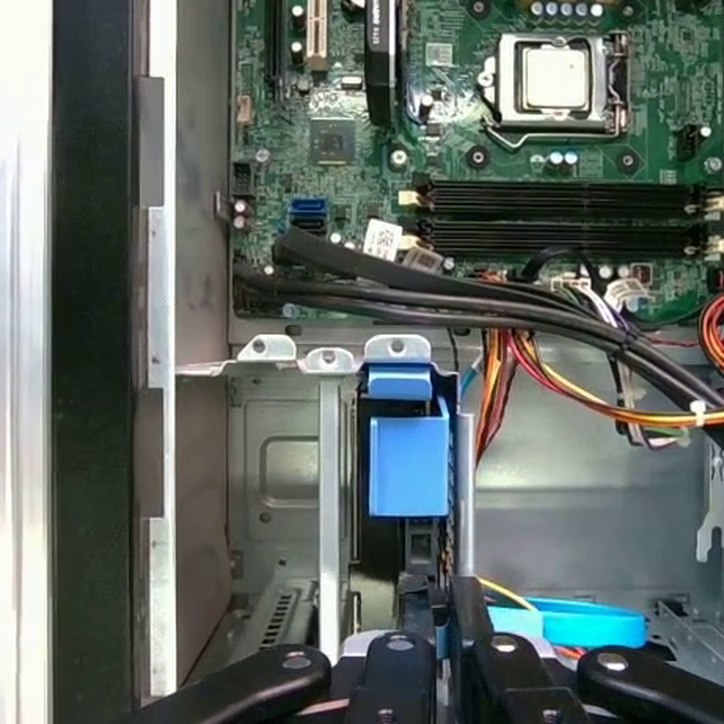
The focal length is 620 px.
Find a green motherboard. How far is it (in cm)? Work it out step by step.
Pixel: (305, 138)
Endpoints: (231, 118), (723, 118)
Apparent size = 723 - 231 = 492 px
Real size: about 24.6 cm
Distance = focal length * real size / apparent size = 620 * 24.6 / 492 = 31.0 cm
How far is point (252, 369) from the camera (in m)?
0.175
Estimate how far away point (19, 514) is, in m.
0.316
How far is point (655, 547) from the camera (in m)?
0.327
